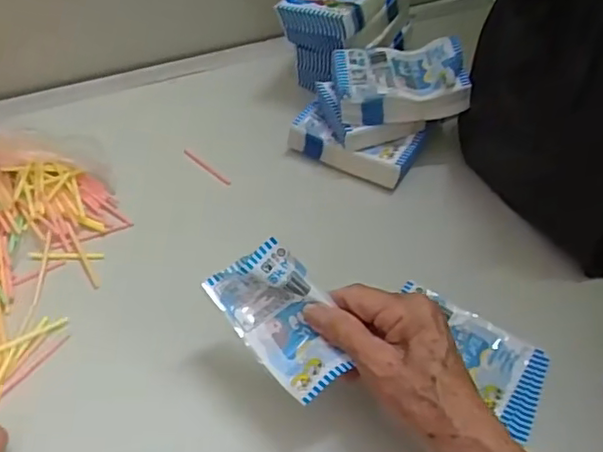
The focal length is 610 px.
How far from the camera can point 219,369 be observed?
1.433 ft

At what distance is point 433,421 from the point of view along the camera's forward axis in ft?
1.052

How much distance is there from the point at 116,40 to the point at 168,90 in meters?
0.248

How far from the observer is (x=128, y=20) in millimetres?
813

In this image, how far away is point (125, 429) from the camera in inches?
16.34

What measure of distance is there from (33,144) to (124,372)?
203 mm

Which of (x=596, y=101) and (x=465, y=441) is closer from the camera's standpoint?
(x=465, y=441)

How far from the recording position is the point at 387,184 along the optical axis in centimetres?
51.8

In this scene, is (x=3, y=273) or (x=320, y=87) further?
(x=320, y=87)

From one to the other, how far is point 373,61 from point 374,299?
244 millimetres

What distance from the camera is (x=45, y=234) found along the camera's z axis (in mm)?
496

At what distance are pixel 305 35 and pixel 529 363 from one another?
0.325 meters

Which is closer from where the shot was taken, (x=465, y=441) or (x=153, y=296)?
(x=465, y=441)

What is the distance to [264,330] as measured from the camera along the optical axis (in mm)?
373

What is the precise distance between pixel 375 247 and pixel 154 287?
7.63 inches

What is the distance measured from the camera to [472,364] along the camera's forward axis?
0.424m

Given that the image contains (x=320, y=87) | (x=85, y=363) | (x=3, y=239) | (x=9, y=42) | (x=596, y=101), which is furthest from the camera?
(x=9, y=42)

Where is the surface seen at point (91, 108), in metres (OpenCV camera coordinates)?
(-0.218, -0.122, 0.626)

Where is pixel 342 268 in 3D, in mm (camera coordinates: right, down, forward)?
(37, 39, 561)

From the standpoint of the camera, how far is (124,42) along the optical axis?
2.686 feet

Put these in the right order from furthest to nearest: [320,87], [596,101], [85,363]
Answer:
[320,87] → [85,363] → [596,101]

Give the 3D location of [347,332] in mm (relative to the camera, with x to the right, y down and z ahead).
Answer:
(26, 61, 355)

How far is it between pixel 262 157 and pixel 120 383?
0.239 meters
